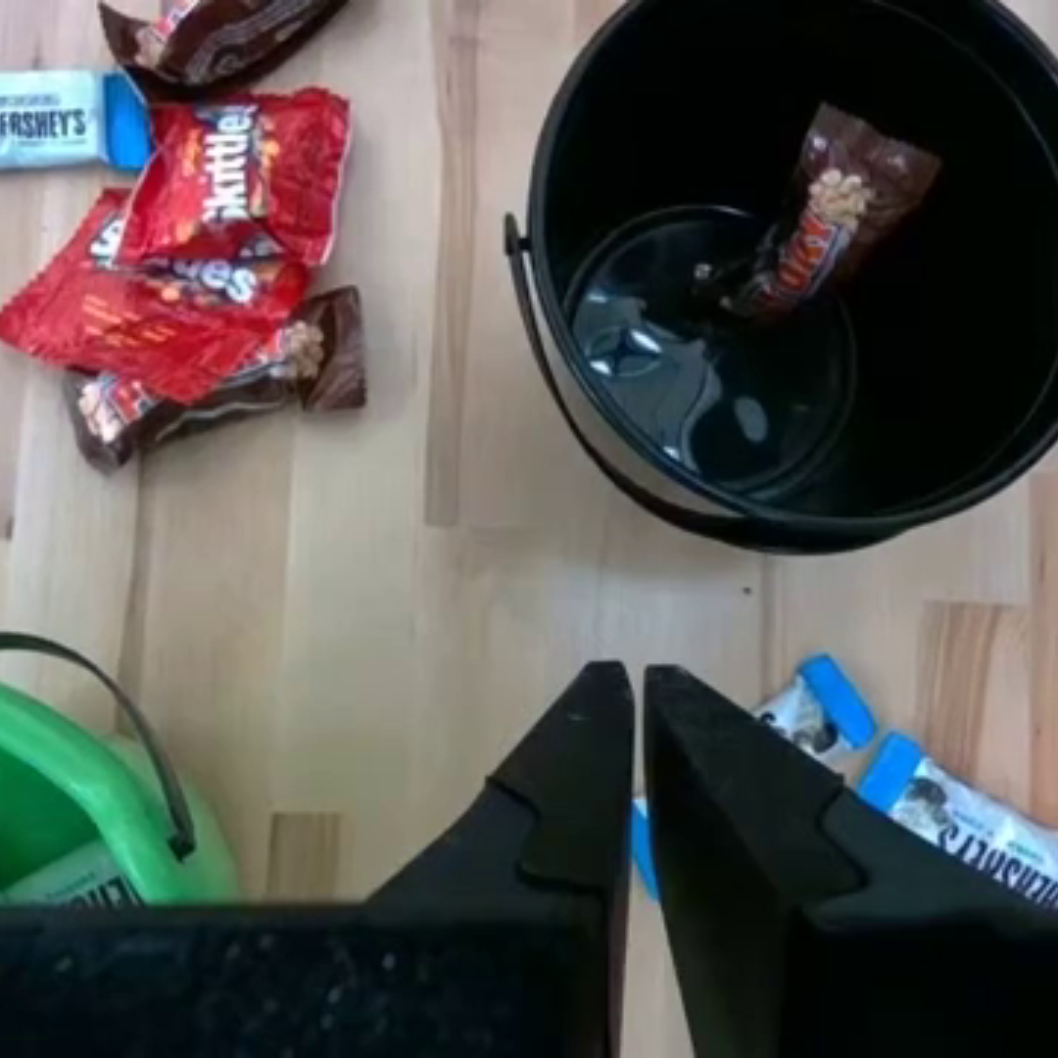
width check, the red pack at (239,186) vs 10 cm: is it wider

no

Let me know the depth of the red pack at (239,186). Give it in centimetres.

About 29.7 cm from the camera.

